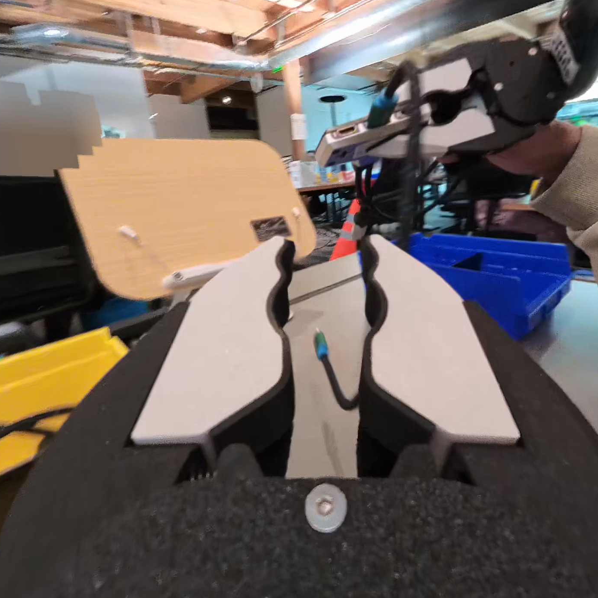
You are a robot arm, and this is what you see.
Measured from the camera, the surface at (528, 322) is forty-three centimetres away.
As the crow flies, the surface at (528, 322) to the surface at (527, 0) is four hundred fifty-nine centimetres.
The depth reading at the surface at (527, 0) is three hundred seven centimetres.
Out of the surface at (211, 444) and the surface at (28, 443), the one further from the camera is the surface at (28, 443).
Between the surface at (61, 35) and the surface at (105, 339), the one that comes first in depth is the surface at (105, 339).
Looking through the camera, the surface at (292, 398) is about eight centimetres away.
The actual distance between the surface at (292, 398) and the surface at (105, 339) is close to thirty-eight centimetres.
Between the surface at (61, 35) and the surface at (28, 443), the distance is five hundred sixty-seven centimetres.
